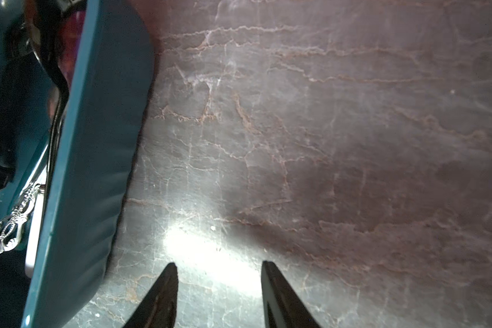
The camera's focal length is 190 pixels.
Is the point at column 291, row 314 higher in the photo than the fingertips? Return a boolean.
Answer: false
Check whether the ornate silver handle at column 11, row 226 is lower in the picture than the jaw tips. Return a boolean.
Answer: false
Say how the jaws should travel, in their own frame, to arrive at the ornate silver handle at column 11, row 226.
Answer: 0.181 m to the left, 0.031 m down, 0.063 m forward
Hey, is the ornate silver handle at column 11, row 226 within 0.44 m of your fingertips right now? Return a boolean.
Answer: true
